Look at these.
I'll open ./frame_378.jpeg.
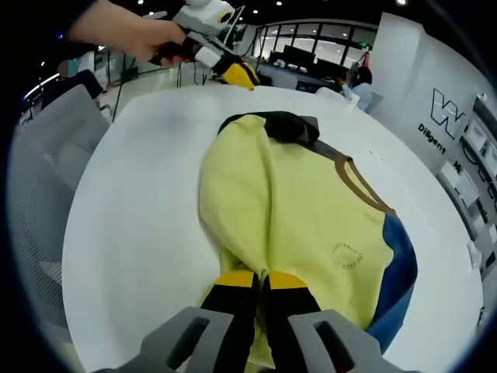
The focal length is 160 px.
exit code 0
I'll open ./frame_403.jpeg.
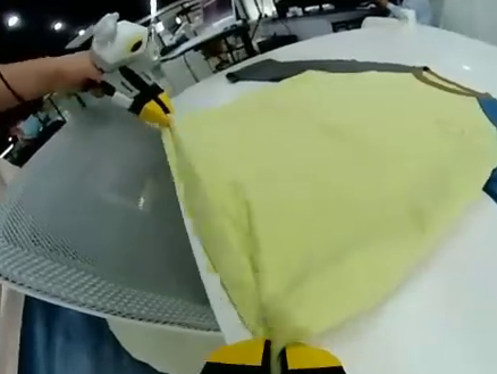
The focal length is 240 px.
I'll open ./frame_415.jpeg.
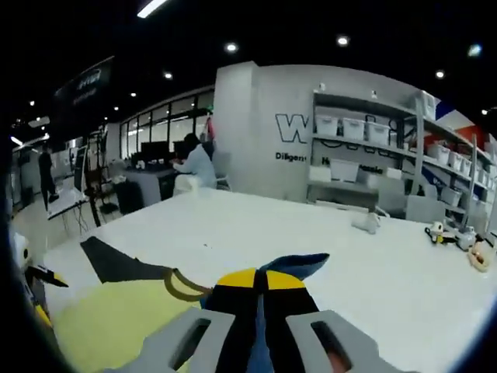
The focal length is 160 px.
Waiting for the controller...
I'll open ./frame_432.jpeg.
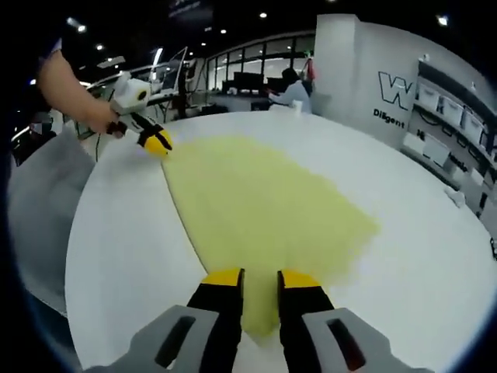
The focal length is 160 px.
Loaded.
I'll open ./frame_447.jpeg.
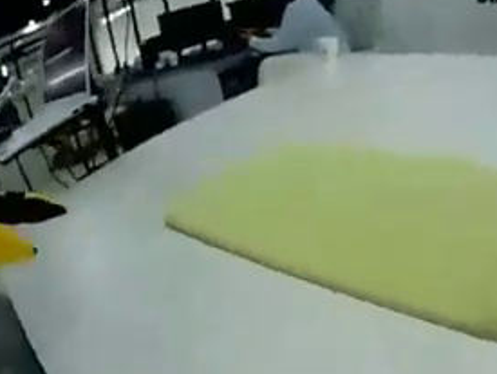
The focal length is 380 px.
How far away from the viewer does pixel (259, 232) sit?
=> 14.3 in
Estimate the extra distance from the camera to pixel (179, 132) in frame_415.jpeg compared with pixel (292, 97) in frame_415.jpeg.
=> 60.7 in
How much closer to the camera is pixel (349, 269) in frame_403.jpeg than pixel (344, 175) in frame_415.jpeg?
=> 71.3 in
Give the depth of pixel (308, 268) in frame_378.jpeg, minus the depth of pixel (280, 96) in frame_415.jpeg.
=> -87.2 in
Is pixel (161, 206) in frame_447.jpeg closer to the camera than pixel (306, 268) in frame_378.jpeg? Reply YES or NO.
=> NO
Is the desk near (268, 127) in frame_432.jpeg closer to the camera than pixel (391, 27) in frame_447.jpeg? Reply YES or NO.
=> YES
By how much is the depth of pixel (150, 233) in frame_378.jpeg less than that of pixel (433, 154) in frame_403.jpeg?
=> 1.7 in
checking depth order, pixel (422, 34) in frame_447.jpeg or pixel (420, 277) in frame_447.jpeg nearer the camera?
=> pixel (420, 277) in frame_447.jpeg
